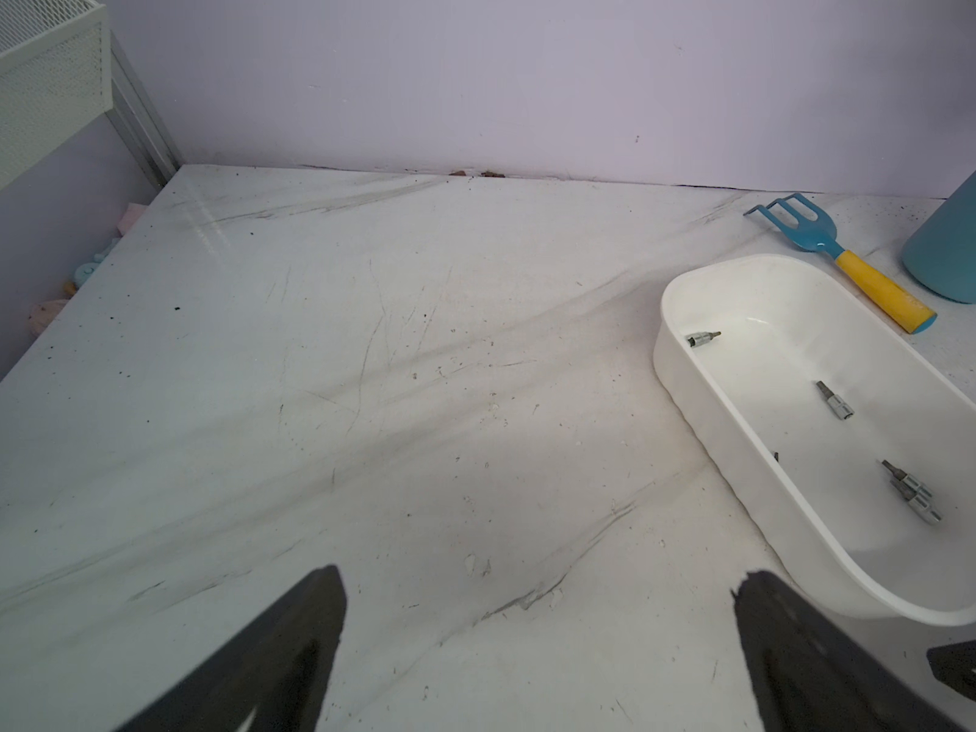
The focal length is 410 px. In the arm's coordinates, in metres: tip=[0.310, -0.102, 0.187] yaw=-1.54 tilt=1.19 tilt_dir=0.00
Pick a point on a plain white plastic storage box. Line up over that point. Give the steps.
Plain white plastic storage box: pixel (943, 446)
Spot straight below the gripper: (518, 682)
Gap right in the image ≈ 0.293 m
Gap up in the image ≈ 0.125 m
Image right, in the arm's axes = (cos(yaw), sin(yaw)) = (cos(-1.54), sin(-1.54)) = (0.031, -1.000)
Image up, in the arm's axes = (-sin(yaw), cos(yaw)) = (1.000, 0.031)
Move = gap right × image right + gap up × image up = 0.293 × (0.031, -1.000) + 0.125 × (1.000, 0.031) = (0.134, -0.289) m
Goal = tip + move = (0.310, -0.102) + (0.134, -0.289) = (0.444, -0.391) m
Distance to move = √(0.134² + (-0.289)²) = 0.319 m
Already lined up (within 0.02 m)? 0.319 ≥ 0.02, so no
